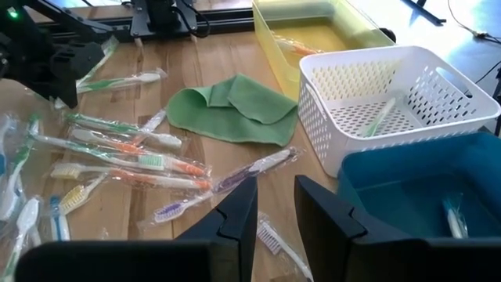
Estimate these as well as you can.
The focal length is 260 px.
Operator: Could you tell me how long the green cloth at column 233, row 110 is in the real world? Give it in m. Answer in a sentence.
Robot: I'd guess 0.174 m.
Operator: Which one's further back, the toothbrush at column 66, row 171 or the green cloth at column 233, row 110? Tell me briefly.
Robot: Probably the green cloth.
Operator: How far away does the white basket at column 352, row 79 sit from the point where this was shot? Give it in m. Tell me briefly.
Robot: Estimated at 0.368 m.
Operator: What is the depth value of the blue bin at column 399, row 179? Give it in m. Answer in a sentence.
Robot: I'd estimate 0.303 m.
